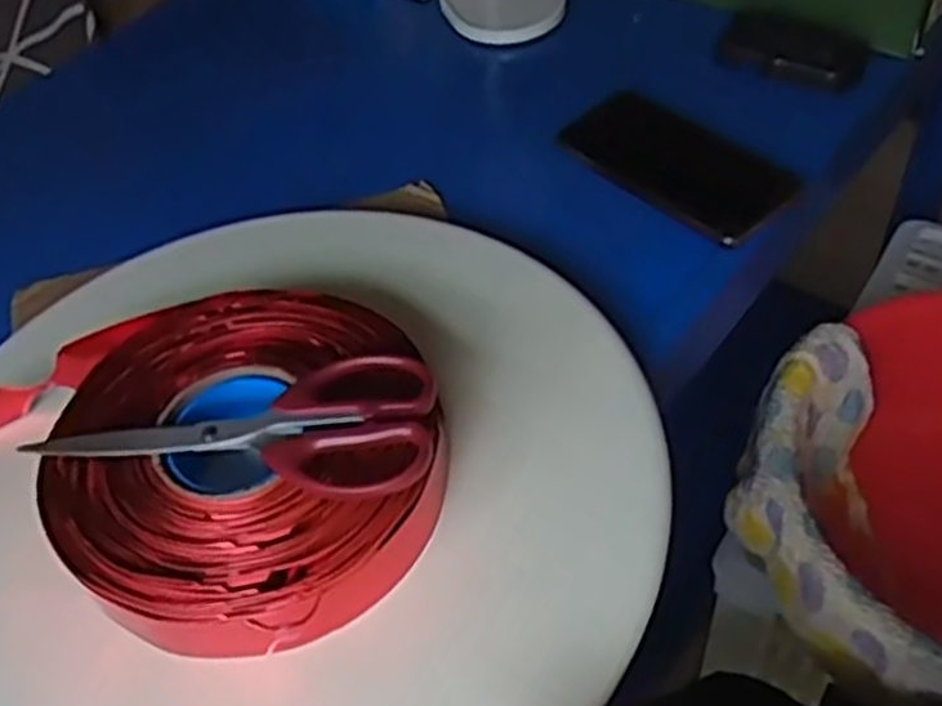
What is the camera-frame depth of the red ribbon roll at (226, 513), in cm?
47.6
